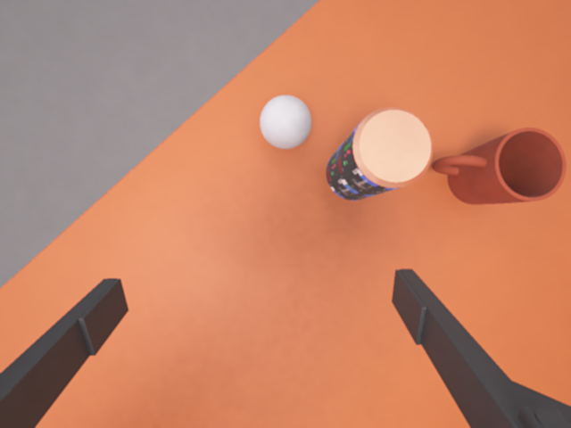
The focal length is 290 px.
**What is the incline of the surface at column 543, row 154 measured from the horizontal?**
about 89°

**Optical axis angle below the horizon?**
about 86°

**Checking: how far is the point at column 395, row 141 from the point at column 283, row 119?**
about 0.116 meters

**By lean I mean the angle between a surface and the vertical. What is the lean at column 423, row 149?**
about 90°

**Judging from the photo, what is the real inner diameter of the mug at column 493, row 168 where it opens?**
about 0.064 meters

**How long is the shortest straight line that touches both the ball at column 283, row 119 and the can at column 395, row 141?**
about 0.035 meters

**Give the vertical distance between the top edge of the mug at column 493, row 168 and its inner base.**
about 0.076 meters

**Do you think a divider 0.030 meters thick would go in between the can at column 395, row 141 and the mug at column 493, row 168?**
yes

